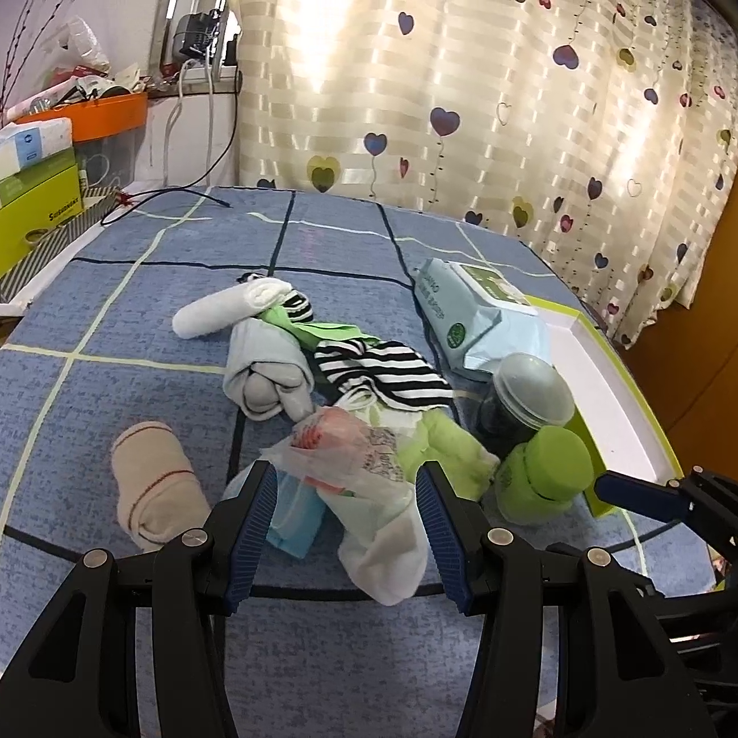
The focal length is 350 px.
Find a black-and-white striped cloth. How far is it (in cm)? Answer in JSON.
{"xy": [391, 370], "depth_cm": 21.3}
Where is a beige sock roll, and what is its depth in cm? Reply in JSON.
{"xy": [161, 498], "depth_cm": 14.3}
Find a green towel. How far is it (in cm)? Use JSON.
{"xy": [309, 334], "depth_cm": 24.9}
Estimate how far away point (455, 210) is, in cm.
69.2
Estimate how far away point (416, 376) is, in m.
0.216
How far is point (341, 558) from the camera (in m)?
0.170
